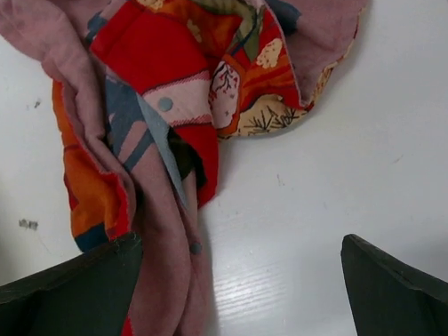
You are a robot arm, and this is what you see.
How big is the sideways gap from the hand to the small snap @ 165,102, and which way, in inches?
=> About 3.2 in left.
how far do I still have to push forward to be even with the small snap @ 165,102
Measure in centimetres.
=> 21.0 cm forward.
